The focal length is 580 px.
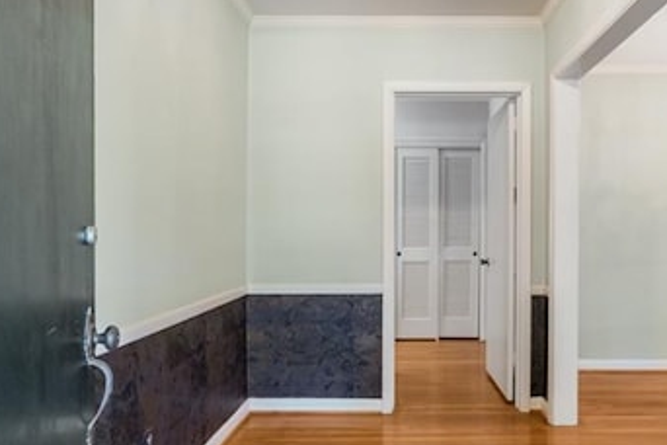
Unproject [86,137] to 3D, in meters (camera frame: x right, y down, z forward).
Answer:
(-0.47, -0.17, 1.20)

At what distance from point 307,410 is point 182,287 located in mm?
1440

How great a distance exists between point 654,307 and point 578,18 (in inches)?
105

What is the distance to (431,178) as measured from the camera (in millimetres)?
6069

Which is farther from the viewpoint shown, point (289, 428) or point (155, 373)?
point (289, 428)

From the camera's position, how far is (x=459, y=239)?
609 centimetres

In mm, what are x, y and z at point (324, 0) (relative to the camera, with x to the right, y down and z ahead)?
(-31, -1273, 3355)

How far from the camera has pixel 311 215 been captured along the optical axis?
366 centimetres

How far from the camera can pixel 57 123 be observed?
41.3 inches

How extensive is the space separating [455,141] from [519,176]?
2601mm

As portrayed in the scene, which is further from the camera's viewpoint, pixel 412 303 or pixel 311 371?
pixel 412 303

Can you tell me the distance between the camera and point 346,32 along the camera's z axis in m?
3.61

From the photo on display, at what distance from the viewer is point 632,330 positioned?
432cm

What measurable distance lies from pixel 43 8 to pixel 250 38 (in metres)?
2.80

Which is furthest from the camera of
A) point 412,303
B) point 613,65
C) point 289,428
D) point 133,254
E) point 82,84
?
point 412,303

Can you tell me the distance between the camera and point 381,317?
11.9ft

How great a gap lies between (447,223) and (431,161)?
2.25ft

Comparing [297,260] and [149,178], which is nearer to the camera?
[149,178]

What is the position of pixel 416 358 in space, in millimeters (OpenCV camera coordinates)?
(777, 1230, 5213)

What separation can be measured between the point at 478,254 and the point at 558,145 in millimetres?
2922

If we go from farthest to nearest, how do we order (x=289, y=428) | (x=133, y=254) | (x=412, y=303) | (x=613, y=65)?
1. (x=412, y=303)
2. (x=613, y=65)
3. (x=289, y=428)
4. (x=133, y=254)

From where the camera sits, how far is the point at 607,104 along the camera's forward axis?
4.33 metres

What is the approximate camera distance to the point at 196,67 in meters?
2.78
